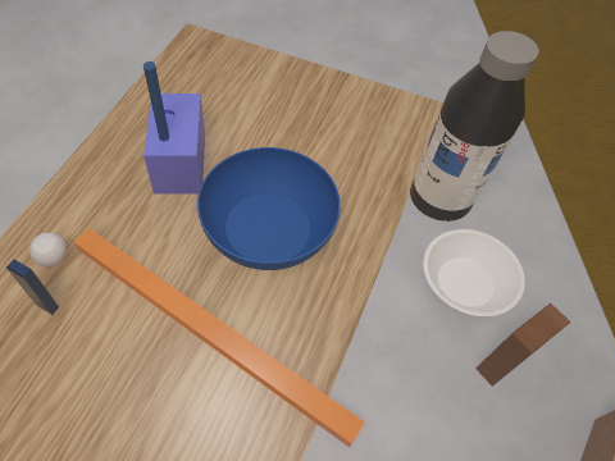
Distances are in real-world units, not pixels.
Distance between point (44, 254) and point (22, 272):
50 mm
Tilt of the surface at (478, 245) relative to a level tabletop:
55 degrees
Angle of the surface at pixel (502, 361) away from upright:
0 degrees
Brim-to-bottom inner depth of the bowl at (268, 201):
34 mm
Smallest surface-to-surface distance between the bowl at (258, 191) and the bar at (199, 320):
39 mm
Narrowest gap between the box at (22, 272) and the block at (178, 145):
118 mm
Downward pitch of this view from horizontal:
57 degrees
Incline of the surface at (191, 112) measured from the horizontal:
1 degree
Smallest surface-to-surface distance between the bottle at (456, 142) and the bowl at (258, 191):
70 mm
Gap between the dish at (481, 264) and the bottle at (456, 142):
20 mm
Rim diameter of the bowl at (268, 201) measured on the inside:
103 mm
